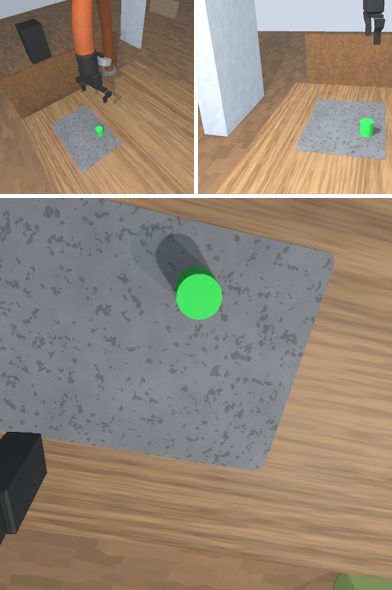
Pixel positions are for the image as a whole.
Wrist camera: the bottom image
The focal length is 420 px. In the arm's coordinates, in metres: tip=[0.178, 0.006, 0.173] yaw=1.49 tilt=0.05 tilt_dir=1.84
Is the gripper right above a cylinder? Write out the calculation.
Cylinder: at (198, 293)
Where the gripper would land: (190, 292)
Error right in the picture ≈ 0.005 m
Error up in the picture ≈ -0.001 m
Picture right, in the arm's axes = (cos(yaw), sin(yaw)) = (cos(1.49), sin(1.49)) = (0.081, 0.997)
Picture up, in the arm's axes = (-sin(yaw), cos(yaw)) = (-0.997, 0.081)
Move = error right · picture right + error up · picture up = 0.005 · (0.081, 0.997) + (-0.001) · (-0.997, 0.081) = (0.001, 0.005) m
New position = tip + move = (0.178, 0.006) + (0.001, 0.005) = (0.179, 0.011) m
Distance to move = √(0.001² + 0.005²) = 0.005 m
Lined up (within 0.02 m)? 0.005 < 0.02, so yes
